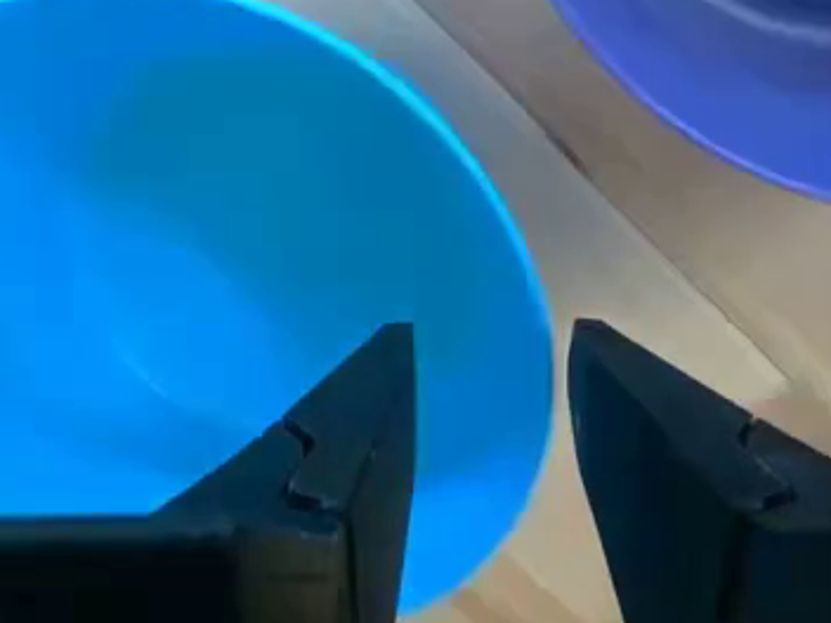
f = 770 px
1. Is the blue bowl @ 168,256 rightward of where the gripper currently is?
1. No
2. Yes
1
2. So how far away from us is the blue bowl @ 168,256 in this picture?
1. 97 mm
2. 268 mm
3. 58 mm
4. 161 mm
4
